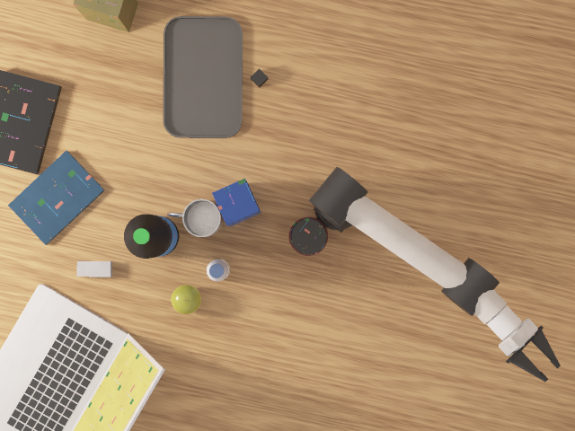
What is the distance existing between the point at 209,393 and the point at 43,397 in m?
0.358

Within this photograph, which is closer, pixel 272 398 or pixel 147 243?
pixel 147 243

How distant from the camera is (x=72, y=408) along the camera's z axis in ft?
7.923

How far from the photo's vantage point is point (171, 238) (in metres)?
2.260

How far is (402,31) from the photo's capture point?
2.448 meters

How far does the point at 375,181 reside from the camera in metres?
2.441

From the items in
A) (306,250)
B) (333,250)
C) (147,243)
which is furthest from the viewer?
(333,250)

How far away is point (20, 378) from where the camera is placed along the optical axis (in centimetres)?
241.6

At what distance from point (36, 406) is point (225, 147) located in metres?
0.693

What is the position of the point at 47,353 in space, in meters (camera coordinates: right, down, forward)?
(-0.519, 0.298, 2.418)

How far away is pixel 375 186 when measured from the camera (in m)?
2.441

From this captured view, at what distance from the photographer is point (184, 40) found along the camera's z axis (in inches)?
96.12

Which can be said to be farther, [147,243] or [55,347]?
[55,347]

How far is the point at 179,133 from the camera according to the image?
7.997ft

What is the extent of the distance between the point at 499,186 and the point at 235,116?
1.955 ft

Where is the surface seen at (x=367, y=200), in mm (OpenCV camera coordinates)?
(150, -28, 2114)

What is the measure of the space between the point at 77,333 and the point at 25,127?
45.8 centimetres
